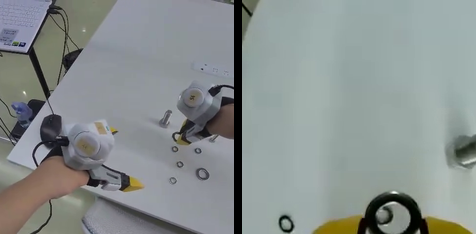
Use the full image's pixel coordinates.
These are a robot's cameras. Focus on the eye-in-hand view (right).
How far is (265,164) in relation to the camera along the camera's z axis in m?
0.203

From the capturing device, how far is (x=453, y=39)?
21.1 centimetres

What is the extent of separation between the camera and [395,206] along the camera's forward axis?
0.562 feet

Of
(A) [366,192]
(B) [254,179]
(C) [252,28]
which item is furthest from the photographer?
(C) [252,28]

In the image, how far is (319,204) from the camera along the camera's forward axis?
0.183 metres

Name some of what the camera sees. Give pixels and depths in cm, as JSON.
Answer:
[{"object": "large washer", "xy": [392, 215], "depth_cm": 17.0}]

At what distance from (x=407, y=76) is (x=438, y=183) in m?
0.109

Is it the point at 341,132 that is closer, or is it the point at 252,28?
the point at 341,132

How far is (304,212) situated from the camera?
182mm

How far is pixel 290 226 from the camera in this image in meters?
0.180

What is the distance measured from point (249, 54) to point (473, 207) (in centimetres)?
32.3

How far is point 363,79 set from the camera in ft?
0.694

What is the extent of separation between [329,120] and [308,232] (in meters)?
0.113

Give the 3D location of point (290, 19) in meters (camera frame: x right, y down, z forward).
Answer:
(-0.098, -0.135, 0.258)

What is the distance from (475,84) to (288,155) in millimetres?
205

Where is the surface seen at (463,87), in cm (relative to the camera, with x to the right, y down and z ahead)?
(10.6, -3.2, 19.3)

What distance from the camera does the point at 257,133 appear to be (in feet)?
0.704

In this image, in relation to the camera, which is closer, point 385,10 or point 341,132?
point 341,132
